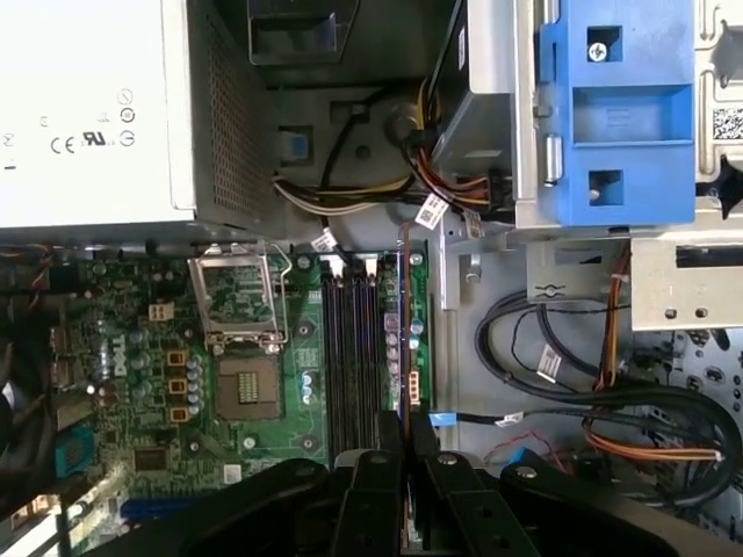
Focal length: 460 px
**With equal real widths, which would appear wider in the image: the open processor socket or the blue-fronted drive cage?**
the blue-fronted drive cage

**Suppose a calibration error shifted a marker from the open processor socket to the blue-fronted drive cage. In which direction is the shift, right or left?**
right

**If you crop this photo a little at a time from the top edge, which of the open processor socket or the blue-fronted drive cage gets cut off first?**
the blue-fronted drive cage

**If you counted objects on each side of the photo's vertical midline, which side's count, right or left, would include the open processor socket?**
left

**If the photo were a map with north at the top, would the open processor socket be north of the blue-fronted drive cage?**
no

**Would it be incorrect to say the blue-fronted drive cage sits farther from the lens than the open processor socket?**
yes

